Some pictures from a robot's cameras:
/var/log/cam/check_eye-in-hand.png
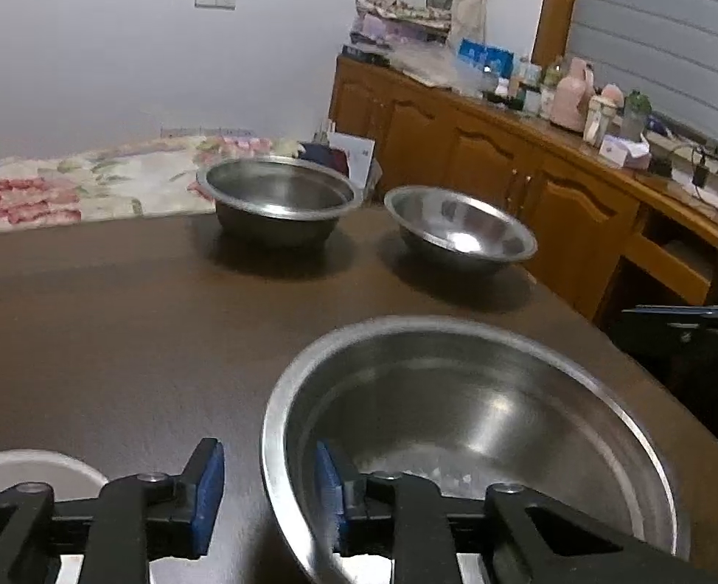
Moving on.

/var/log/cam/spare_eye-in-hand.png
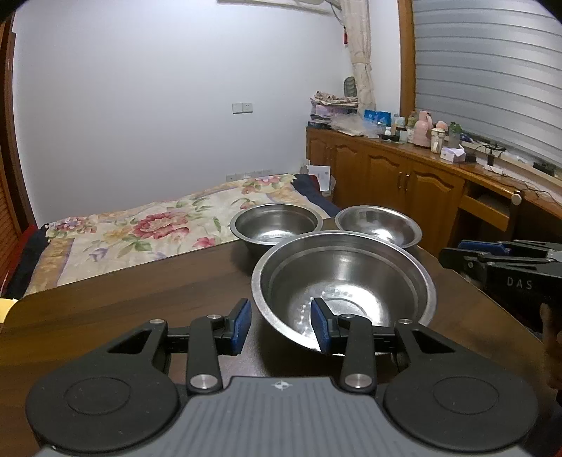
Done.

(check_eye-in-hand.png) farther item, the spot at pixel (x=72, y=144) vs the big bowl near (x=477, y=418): The spot at pixel (x=72, y=144)
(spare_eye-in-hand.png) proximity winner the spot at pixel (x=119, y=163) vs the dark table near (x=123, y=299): The dark table near (x=123, y=299)
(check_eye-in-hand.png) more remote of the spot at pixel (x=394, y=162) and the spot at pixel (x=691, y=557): The spot at pixel (x=394, y=162)
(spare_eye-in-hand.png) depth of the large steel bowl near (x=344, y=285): 30.6 centimeters
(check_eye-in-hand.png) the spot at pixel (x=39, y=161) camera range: 122.4 centimeters
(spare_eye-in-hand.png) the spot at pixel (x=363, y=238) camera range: 30.3 centimeters
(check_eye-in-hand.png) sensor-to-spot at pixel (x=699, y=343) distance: 19.3 centimeters
